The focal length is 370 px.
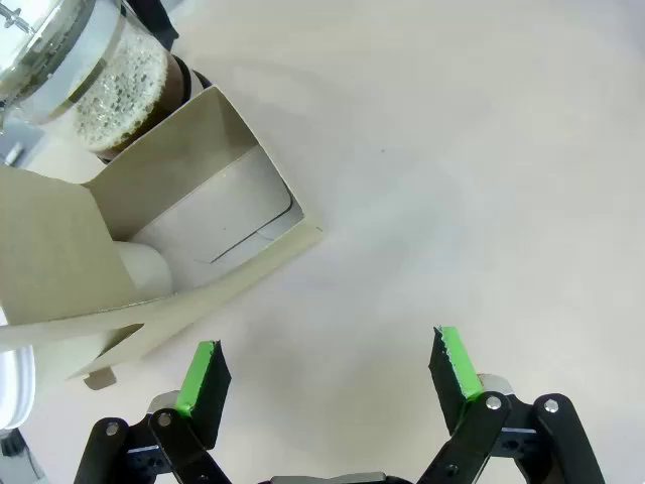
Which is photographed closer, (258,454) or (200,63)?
(258,454)

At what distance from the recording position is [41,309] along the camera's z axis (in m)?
0.095

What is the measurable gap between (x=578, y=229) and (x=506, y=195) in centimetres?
6.3

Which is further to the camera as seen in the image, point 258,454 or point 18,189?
point 258,454

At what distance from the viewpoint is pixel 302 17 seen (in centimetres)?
26.0

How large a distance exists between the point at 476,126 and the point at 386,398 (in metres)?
0.199

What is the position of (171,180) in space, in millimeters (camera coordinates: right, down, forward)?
(-100, -44, 226)

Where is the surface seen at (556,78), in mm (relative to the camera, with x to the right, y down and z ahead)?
(187, -135, 227)

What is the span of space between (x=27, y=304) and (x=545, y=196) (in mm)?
292

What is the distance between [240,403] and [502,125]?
10.85 inches

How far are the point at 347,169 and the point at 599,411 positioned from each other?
0.270 metres

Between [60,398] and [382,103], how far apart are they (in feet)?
1.265

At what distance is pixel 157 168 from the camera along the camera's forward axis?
0.658 feet

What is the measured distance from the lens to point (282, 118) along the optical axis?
0.836 feet

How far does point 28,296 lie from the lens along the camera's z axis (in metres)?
0.091

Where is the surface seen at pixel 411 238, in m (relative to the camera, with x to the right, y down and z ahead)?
(0.059, -0.006, 0.236)

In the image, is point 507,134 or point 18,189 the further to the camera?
point 507,134

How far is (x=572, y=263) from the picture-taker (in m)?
0.217

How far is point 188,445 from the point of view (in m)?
0.080

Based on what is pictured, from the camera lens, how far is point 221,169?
257 millimetres

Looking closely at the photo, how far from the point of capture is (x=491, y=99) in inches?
9.22
